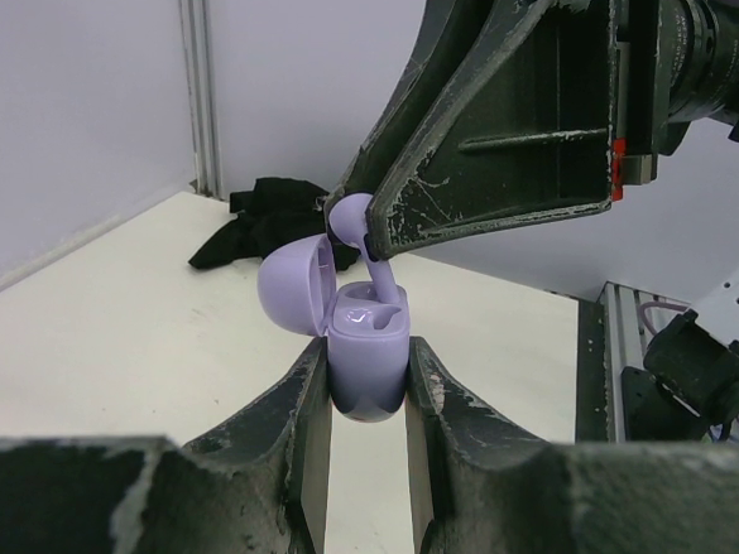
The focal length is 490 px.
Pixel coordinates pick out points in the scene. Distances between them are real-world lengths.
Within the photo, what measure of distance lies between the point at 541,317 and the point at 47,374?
60.6 centimetres

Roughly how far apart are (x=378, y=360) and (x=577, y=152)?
9.2 cm

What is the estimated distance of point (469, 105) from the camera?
0.13m

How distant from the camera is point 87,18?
63.5 cm

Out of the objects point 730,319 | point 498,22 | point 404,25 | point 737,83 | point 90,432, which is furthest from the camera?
point 404,25

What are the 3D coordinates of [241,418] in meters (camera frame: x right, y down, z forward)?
(-0.023, 0.025, 0.087)

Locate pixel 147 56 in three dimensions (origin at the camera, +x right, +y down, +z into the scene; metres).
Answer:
(-0.335, -0.333, 0.745)

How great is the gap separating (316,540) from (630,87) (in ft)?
0.51

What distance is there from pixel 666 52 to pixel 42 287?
0.70 m

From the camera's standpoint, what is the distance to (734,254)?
69.6cm

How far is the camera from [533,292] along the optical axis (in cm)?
74.0

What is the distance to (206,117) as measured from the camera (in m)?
0.87

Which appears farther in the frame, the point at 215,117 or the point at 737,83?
the point at 215,117

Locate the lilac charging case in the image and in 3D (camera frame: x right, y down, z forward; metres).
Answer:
(369,353), at (0.000, 0.017, 0.111)

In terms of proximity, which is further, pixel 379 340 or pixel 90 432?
pixel 90 432

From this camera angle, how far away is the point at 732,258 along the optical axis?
2.297ft

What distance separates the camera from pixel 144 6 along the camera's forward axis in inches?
28.15

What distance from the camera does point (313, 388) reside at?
4.07 inches
